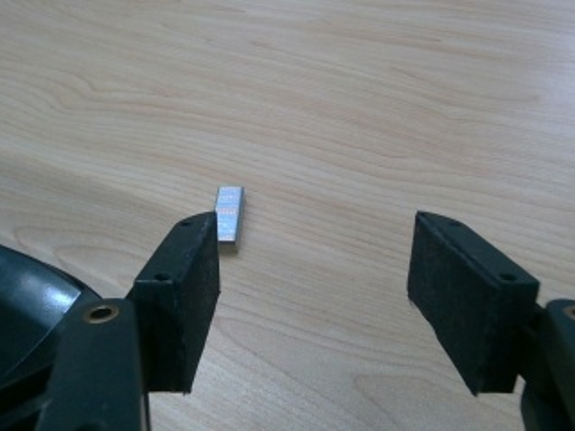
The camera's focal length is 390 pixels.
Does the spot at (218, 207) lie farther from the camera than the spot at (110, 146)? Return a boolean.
False
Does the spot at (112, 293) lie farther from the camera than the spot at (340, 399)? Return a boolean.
True
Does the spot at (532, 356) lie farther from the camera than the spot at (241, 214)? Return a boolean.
False
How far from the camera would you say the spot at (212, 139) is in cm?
23.7 centimeters.
